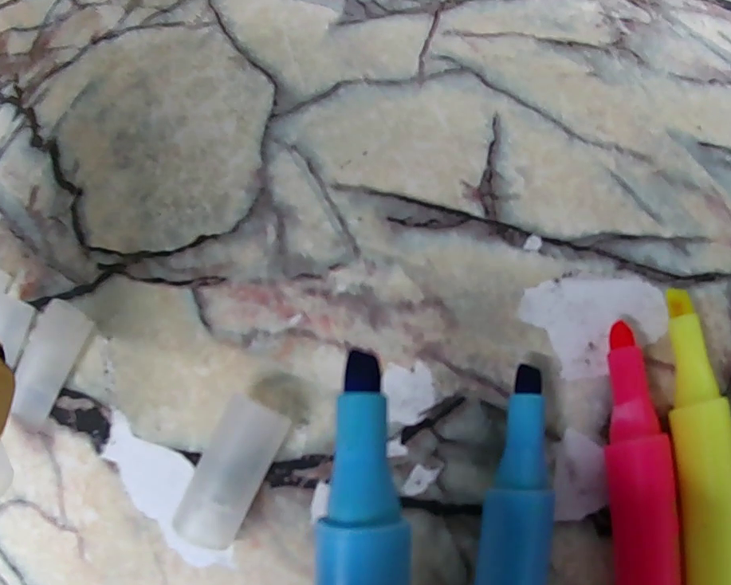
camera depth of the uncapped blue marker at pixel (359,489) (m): 0.074
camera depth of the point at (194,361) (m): 0.133
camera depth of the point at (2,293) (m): 0.160
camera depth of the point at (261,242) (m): 0.140
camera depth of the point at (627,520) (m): 0.091
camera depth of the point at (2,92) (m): 0.206
